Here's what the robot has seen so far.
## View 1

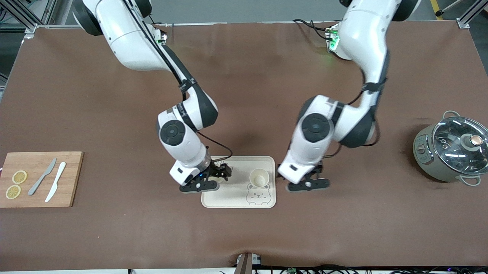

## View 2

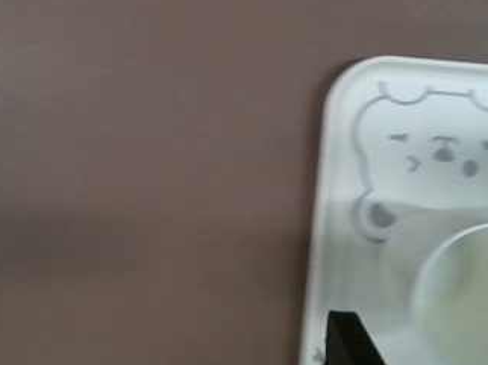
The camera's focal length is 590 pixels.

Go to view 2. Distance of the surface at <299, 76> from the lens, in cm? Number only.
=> 33.0
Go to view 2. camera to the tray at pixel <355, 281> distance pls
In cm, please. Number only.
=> 34.3
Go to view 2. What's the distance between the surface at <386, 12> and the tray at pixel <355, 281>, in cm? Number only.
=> 15.1
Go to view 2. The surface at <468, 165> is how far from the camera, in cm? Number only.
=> 33.9
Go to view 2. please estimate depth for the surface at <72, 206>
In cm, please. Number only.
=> 33.1
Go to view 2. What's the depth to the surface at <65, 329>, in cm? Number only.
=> 34.0
